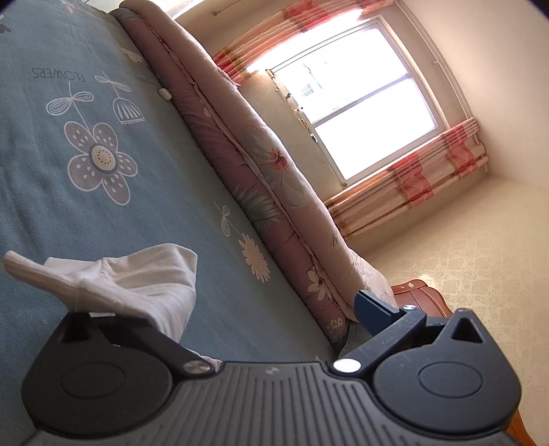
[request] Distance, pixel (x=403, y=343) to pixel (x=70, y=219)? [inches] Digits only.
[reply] 13.4
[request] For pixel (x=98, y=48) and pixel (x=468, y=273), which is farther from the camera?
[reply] pixel (x=468, y=273)
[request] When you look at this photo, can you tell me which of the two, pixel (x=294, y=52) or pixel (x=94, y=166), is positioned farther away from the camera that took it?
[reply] pixel (x=294, y=52)
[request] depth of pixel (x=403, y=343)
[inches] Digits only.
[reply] 2.8
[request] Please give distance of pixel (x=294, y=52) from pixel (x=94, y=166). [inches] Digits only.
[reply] 96.5
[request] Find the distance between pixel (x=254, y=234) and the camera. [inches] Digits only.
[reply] 32.2
